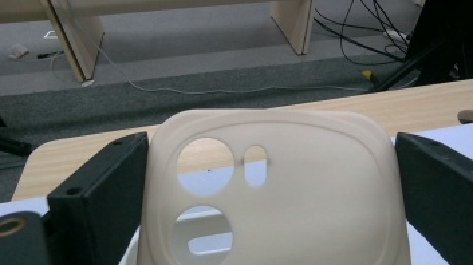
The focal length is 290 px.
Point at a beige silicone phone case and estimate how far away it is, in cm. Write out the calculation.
Position in the image: (314, 222)
Edge pixels: (145, 198), (401, 198)
Span in pixels = 401 - 145 = 256 px
Actual span ≈ 7.9 cm
Distance from the camera = focal length * actual span / span in pixels = 290 * 7.9 / 256 = 8.9 cm
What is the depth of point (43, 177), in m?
0.32
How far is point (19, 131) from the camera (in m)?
1.28
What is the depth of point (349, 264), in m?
0.09
